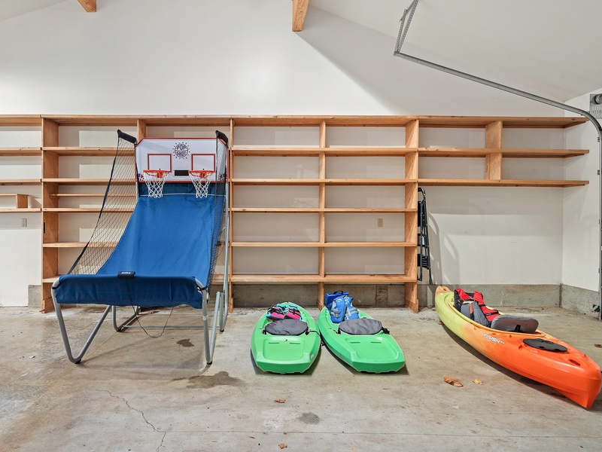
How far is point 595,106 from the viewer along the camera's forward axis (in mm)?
3925

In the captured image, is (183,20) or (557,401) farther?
(183,20)

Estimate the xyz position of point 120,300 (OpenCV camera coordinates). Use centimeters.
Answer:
(-130, 54, 225)

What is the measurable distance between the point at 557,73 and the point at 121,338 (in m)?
5.67

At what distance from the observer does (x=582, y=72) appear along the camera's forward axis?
376cm

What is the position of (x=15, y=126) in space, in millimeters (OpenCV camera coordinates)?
(-3728, -1300, 4004)

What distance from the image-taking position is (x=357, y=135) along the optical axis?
4.26m

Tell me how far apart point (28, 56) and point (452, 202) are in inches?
230

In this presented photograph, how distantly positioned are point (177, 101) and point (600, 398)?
16.1 ft

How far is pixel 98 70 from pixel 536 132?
582cm

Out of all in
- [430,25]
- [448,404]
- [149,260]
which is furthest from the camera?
[430,25]

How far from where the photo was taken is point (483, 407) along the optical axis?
6.73 ft

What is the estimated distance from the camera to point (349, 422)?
1861mm

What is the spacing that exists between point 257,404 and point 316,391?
42cm

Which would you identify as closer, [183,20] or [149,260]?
[149,260]

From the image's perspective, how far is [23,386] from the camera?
2.16 m

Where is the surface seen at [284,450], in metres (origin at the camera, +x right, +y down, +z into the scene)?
(-0.09, 1.15, 1.62)

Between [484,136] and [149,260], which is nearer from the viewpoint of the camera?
[149,260]

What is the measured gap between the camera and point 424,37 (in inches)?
158

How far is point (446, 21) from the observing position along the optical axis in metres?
3.67

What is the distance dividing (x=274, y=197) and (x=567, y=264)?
3.95 m

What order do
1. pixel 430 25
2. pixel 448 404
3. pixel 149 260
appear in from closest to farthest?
pixel 448 404, pixel 149 260, pixel 430 25

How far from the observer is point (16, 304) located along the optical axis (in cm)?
397
